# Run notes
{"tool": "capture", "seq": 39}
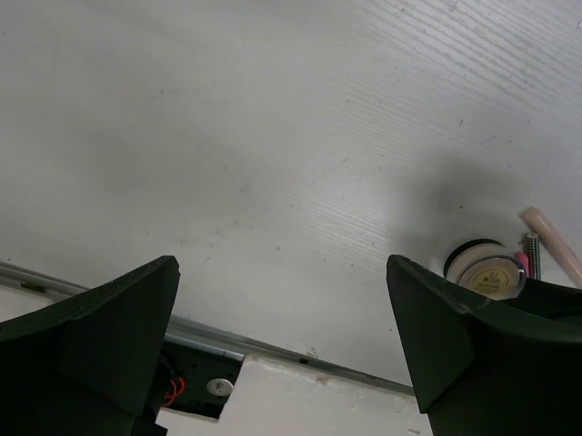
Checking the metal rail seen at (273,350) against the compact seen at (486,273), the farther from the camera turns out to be the metal rail.
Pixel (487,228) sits 314mm from the camera.
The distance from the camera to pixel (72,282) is 348mm.
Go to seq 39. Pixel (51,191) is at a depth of 302mm.
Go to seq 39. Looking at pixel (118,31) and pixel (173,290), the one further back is pixel (118,31).
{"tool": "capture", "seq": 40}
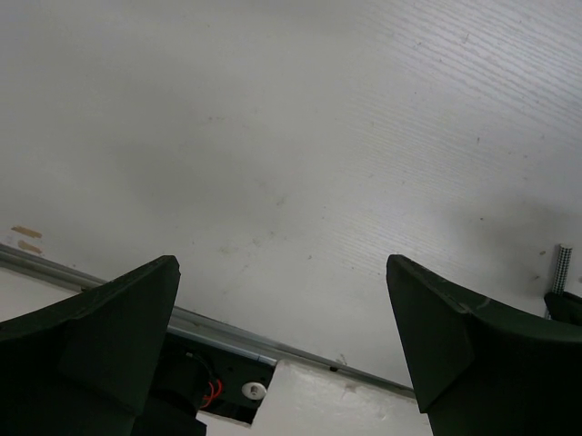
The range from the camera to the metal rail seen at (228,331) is 404mm.
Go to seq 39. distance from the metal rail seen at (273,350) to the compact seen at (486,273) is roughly 227mm
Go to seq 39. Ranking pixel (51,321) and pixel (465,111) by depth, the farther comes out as pixel (465,111).
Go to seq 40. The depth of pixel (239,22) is 276mm.
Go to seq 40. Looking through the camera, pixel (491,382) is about 72mm away.
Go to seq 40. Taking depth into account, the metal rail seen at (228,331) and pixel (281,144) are 223mm apart.
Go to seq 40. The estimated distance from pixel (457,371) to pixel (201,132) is 283mm.
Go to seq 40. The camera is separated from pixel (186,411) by 347mm.
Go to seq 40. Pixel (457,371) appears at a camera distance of 87mm.
